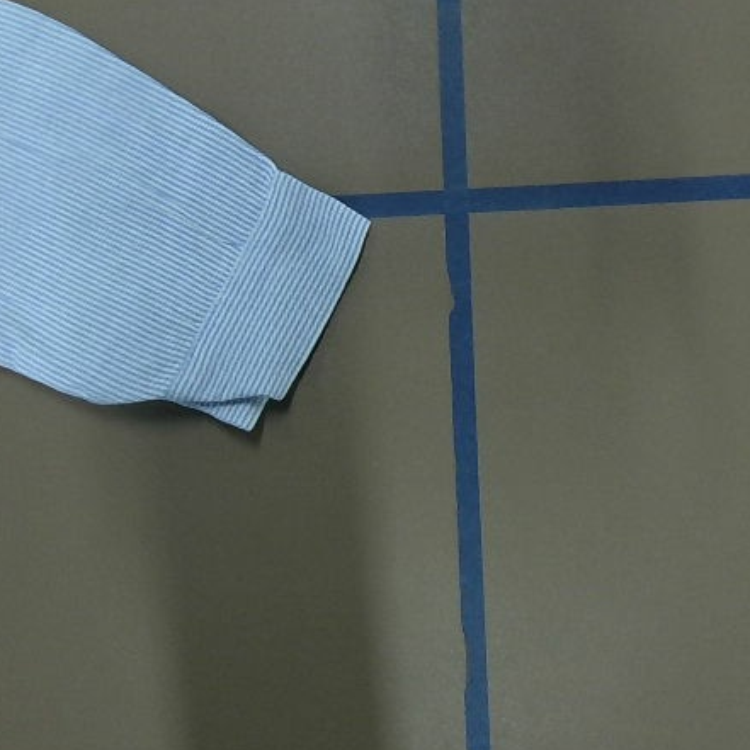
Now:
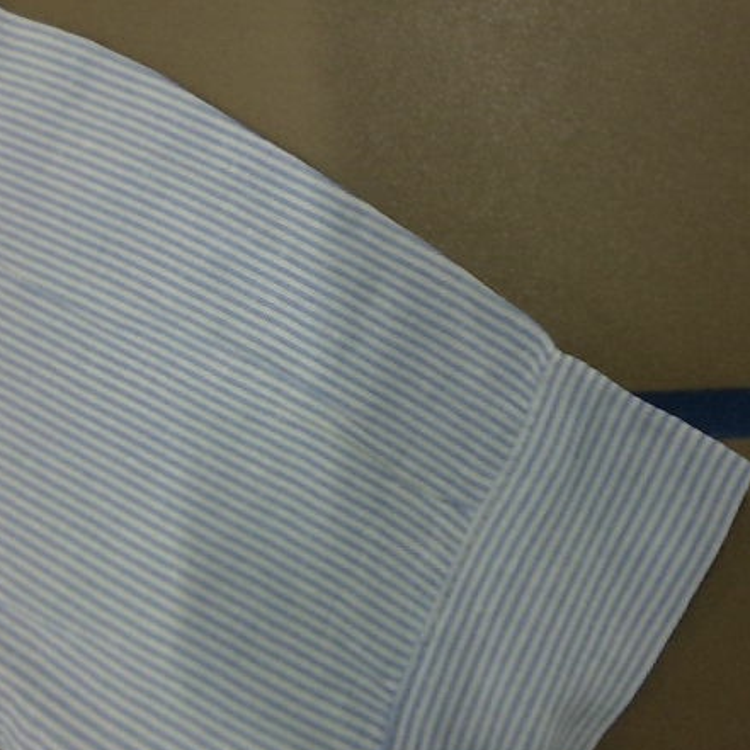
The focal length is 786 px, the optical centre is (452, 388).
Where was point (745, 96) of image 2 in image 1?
[374, 46]
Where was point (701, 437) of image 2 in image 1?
[349, 216]
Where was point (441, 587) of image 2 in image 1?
[225, 281]
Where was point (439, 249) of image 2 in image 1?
[223, 123]
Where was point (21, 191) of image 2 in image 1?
[4, 92]
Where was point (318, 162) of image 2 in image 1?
[161, 78]
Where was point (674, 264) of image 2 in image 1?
[338, 131]
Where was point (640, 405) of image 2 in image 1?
[319, 194]
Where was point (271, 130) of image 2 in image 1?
[135, 60]
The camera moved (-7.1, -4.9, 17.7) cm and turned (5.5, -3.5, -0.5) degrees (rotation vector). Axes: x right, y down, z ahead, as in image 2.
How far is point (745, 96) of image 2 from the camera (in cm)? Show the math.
In image 1: (374, 46)
Lens distortion: small
Corrected for the turn = (374, 46) rotated by (-5.5, 3.5, 0.5) degrees = (427, 133)
Shift in x = 427 − 745 = -318 px
Pixels from centre = 427 − 452 = -25 px
Depth = (focal length × move right − pixels from centre × move ahead) / shift = (786 × (-7.1) − (-25) × 17.7) / (-318) = (-5580.6 − (-442.5)) / (-318) = -5138.1 / (-318) = 16.2 cm
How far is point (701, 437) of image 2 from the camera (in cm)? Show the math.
In image 1: (349, 216)
Lens distortion: small
Corrected for the turn = (349, 216) rotated by (-5.5, 3.5, 0.5) degrees = (400, 294)
Shift in x = 400 − 701 = -301 px
Pixels from centre = 400 − 452 = -52 px
Depth = (focal length × move right − pixels from centre × move ahead) / shift = (786 × (-7.1) − (-52) × 17.7) / (-301) = (-5580.6 − (-920.4)) / (-301) = -4660.2 / (-301) = 15.5 cm
